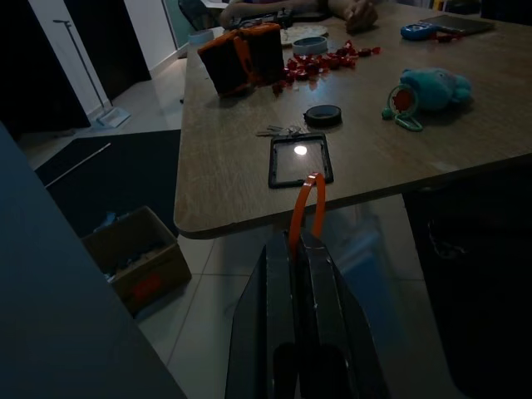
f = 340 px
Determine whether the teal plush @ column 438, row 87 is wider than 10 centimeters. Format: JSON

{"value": false}

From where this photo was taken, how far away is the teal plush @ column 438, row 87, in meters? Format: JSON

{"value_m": 0.404}

